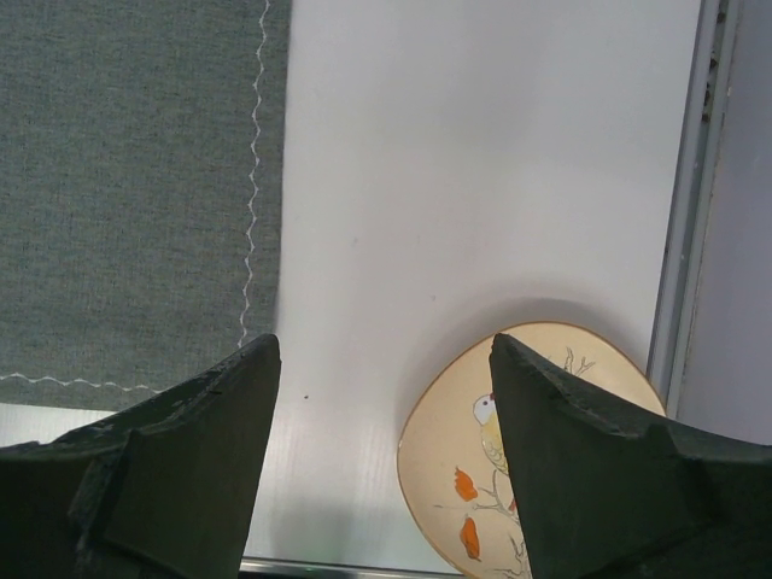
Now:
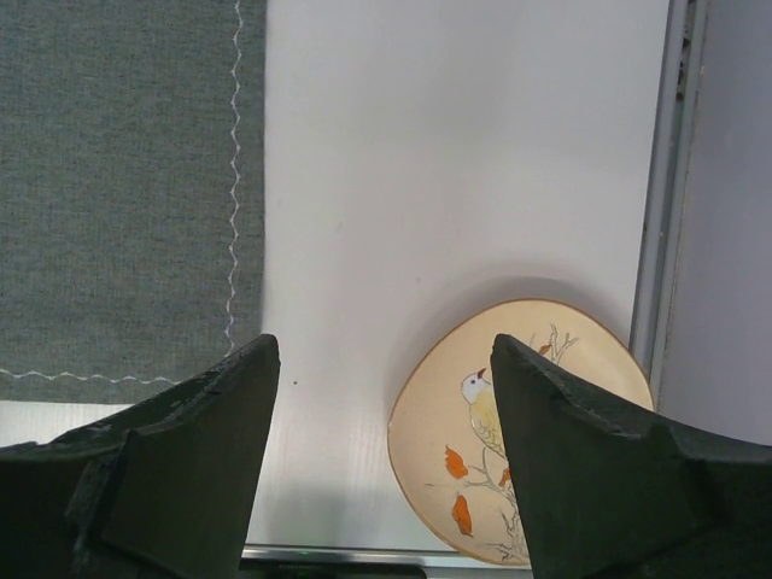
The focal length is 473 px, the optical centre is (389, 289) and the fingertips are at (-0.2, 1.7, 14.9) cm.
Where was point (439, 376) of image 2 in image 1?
[452, 396]
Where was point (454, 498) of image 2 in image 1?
[462, 521]
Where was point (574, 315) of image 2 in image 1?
[591, 339]
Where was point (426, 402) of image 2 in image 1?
[437, 422]
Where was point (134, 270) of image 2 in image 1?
[150, 280]
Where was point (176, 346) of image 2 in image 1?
[189, 357]
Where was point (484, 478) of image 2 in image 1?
[494, 501]
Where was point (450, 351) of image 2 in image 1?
[463, 372]
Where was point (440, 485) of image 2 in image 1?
[449, 507]
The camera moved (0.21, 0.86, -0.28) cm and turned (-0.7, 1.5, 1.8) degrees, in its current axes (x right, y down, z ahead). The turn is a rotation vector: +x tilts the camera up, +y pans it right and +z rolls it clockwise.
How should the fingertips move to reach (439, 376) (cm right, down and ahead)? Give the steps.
Same point in image 1: (452, 396)
Lens distortion: small
Without the rotation = (452, 396) rotated by (0.7, -1.5, -1.8) degrees = (443, 388)
Disparity in y = 388 - 376 = 12 px
Pixels from centre = 388 - 289 = 99 px
Depth = (focal length * move down - pixels from centre * move ahead) / disparity = (473 * 0.86 - 99 * (-0.28)) / 12 = (406.78 - (-27.72)) / 12 = 434.5 / 12 = 36.2 cm
Right of the camera = (x - centre x) * depth / focal length = (439 - 389) * 36.2 / 473 = 3.8 cm
Down from the camera = (y - centre y) * depth / focal length = (376 - 289) * 36.2 / 473 = 6.7 cm
From the fingertips = (right, down, depth) - fingertips = (3.8, 6.7, 36.2) - (-0.2, 1.7, 14.9) = (4.0, 5.0, 21.3) cm
Between the fingers? no
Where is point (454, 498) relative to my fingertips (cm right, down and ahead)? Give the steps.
Same point in image 1: (462, 521)
Lens distortion: small, but there's too little parallax to triangulate reliably
Estimated depth ≈ 36.2 cm
Right of the camera = (x - centre x) * depth / focal length = (454 - 389) * 36.2 / 473 = 5.0 cm
Down from the camera = (y - centre y) * depth / focal length = (498 - 289) * 36.2 / 473 = 16.0 cm
From the fingertips = (right, down, depth) - fingertips = (5.0, 16.0, 36.2) - (-0.2, 1.7, 14.9) = (5.2, 14.3, 21.3) cm
Between the fingers? no
